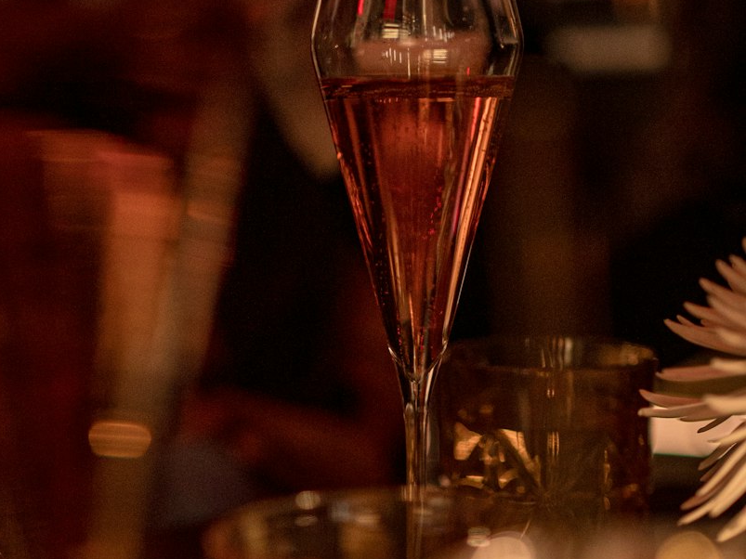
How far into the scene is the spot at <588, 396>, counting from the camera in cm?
76.5
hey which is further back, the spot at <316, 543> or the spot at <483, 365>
spot at <483, 365>
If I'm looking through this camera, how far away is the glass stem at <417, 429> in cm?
79.0
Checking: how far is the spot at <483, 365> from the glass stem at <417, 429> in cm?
3.3
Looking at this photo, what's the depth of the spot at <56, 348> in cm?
101.1
